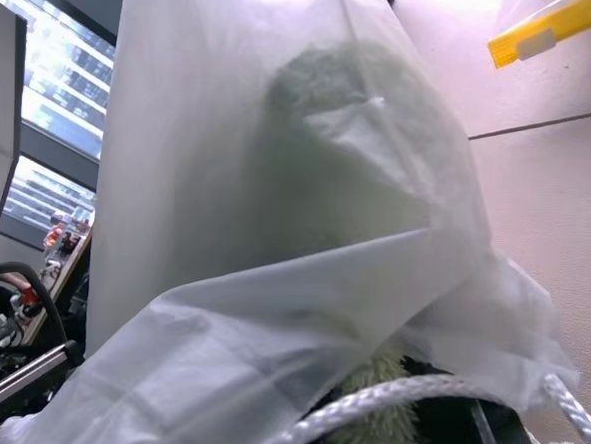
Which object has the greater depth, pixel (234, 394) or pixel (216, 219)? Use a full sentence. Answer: From the camera's viewpoint, the farther of pixel (234, 394) and pixel (216, 219) is pixel (216, 219).
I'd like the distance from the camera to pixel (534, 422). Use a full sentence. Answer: The distance from the camera to pixel (534, 422) is 0.119 meters.
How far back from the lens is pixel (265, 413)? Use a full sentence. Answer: Pixel (265, 413) sits 0.063 meters from the camera.
